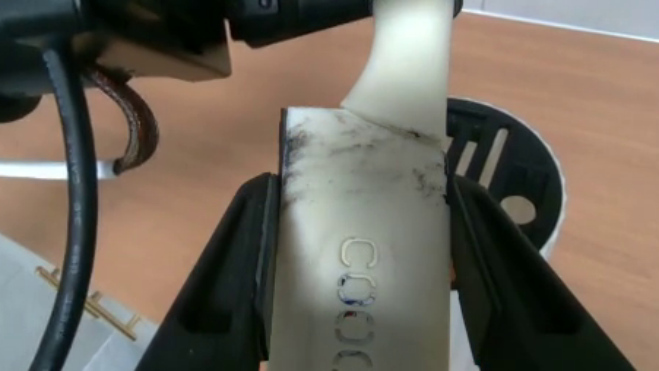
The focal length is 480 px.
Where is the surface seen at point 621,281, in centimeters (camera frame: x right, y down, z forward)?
(26.8, 8.8, 43.5)

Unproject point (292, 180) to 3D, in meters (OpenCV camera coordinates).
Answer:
(-0.009, -0.001, 0.124)

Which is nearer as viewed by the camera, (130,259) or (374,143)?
(374,143)

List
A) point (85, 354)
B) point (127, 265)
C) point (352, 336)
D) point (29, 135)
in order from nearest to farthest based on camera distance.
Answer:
point (352, 336) < point (127, 265) < point (29, 135) < point (85, 354)

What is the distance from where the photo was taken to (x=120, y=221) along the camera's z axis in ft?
1.88

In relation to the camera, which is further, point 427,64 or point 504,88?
point 504,88

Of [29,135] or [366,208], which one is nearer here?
[366,208]

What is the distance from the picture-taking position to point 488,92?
614mm

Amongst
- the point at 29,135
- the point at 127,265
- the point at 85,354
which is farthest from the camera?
the point at 85,354

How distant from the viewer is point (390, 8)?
138 mm

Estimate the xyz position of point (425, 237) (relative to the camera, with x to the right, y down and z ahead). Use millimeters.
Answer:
(24, 13, 119)

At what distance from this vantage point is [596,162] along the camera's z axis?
20.86 inches

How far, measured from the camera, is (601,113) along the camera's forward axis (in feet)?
1.87

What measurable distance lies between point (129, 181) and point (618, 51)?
2.122ft

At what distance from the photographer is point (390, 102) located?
129 millimetres

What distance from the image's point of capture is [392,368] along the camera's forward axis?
0.11m

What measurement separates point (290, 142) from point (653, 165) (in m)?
0.53

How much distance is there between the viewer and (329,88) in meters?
0.70

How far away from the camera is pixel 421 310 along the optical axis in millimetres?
113

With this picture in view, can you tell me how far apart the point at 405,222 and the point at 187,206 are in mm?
491

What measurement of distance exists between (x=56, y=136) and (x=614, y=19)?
30.61 inches

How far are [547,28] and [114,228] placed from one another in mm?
622

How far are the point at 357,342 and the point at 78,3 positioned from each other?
11.0cm
